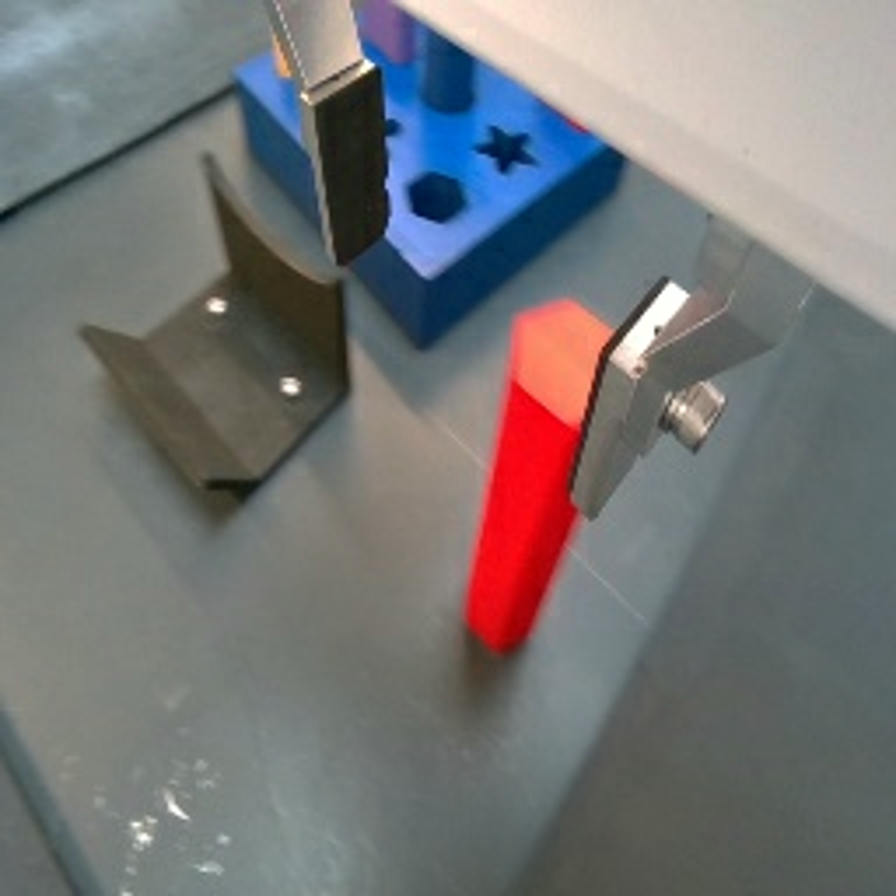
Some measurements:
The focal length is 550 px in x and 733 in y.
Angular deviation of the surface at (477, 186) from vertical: 90°
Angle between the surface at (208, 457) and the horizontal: 50°
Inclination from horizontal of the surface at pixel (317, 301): 89°
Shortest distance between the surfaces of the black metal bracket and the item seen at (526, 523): 12.0 cm
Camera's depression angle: 55°
